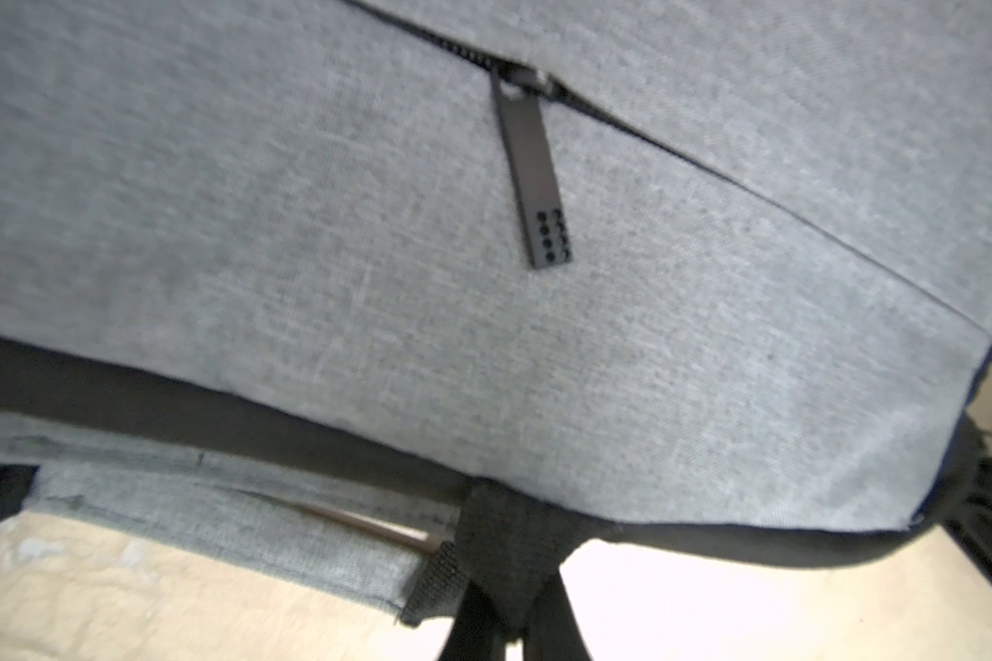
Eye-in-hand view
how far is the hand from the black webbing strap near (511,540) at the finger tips 1.5 centimetres
